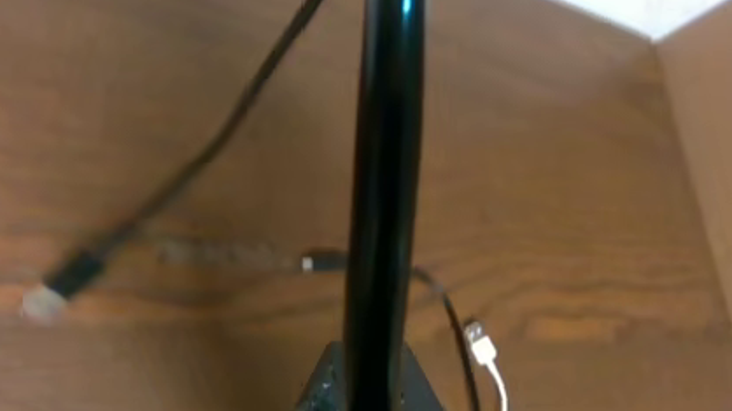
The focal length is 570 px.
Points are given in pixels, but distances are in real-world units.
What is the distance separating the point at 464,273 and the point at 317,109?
0.160m

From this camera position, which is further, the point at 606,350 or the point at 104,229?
the point at 606,350

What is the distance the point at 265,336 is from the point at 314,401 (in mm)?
267

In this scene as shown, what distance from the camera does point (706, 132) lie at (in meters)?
0.618

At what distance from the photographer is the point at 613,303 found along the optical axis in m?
0.487

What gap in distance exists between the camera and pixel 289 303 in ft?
1.125

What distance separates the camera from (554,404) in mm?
417

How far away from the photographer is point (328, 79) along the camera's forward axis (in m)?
0.415

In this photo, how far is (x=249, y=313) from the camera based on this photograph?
1.078ft

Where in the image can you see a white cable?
(480,347)

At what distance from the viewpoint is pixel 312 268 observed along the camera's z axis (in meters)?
0.358

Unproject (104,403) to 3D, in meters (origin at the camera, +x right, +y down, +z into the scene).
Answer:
(-0.129, 0.097, 0.278)

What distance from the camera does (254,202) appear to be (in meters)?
0.354

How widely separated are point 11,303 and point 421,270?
0.246 m

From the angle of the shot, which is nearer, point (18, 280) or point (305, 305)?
point (18, 280)

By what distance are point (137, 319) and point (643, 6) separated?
1.968 feet

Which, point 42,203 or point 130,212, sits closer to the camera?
point 42,203

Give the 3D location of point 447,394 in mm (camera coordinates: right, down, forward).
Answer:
(53, 124, 376)
